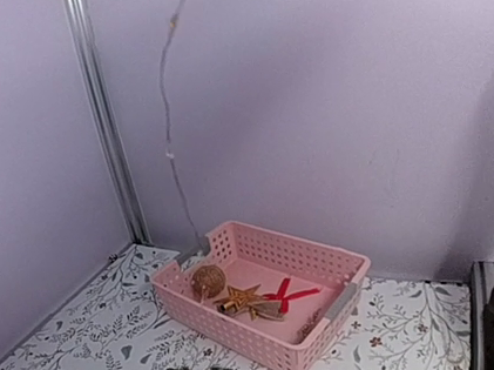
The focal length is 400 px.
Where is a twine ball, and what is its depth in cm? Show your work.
Location: (209, 280)
Endpoints: (191, 285), (224, 277)
Size in the image = sqrt((224 - 191)**2 + (285 - 277)**2) = 34 px
Real size ~ 5.9 cm
Distance = focal length * real size / size in the image = 400 * 5.9 / 34 = 69.4 cm
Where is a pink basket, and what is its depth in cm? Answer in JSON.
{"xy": [254, 256], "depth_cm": 74.0}
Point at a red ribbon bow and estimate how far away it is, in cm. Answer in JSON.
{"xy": [279, 295], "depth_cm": 64.5}
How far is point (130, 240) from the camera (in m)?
0.951
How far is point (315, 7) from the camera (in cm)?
55.2
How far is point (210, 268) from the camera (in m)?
0.681
